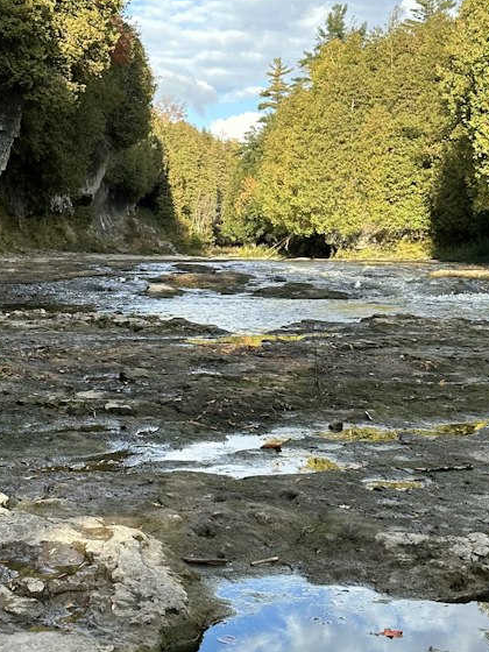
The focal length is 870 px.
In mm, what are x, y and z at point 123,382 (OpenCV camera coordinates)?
(-989, 449, 7243)

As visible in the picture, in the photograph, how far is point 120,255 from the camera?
36.8 meters

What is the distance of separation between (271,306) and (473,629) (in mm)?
11571

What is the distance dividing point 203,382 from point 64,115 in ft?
97.3

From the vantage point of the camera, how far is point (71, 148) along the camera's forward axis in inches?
1452

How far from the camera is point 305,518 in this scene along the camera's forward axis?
13.1 feet

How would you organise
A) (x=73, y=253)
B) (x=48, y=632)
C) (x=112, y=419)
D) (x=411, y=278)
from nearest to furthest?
(x=48, y=632)
(x=112, y=419)
(x=411, y=278)
(x=73, y=253)

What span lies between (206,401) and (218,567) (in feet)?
10.3

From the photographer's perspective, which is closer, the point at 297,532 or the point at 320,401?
the point at 297,532

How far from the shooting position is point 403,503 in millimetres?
4180

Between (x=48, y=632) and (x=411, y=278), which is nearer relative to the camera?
(x=48, y=632)

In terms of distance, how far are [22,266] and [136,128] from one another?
87.7 feet

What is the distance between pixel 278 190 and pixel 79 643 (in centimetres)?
5646

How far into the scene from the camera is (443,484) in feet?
14.9

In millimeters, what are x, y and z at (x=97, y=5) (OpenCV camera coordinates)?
(-5265, -11484, 30387)

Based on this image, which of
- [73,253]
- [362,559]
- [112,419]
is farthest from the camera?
[73,253]

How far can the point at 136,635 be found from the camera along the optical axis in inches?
111

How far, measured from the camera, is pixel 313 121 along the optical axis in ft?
170

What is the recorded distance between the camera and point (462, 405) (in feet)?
21.8

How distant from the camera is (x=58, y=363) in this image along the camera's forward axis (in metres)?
7.96

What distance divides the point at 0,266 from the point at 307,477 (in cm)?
1789

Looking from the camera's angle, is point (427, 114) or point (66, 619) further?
point (427, 114)

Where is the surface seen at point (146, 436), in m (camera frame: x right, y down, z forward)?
(-0.62, 0.68, 5.55)
